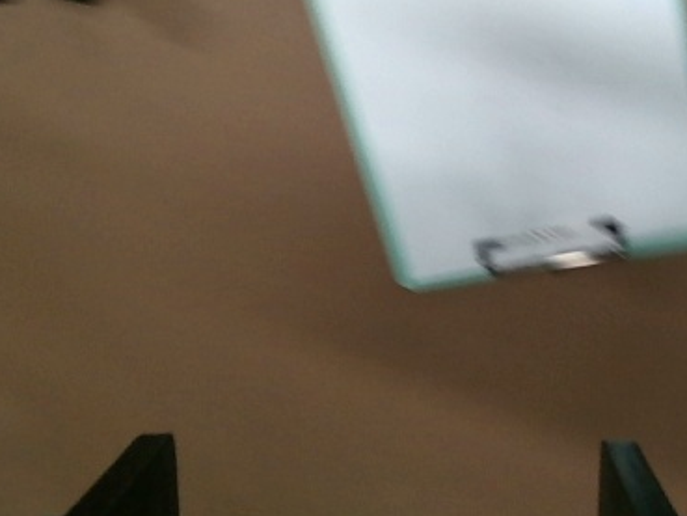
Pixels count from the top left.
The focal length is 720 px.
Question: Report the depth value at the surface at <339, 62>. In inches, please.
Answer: 18.5 inches

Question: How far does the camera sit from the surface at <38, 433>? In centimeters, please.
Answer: 72.3 centimeters

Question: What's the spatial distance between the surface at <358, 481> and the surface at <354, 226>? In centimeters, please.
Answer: 22.6 centimeters

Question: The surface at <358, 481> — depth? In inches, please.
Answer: 24.1 inches

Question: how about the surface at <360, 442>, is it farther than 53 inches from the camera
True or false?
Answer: False

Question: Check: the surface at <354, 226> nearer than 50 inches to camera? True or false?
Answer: True

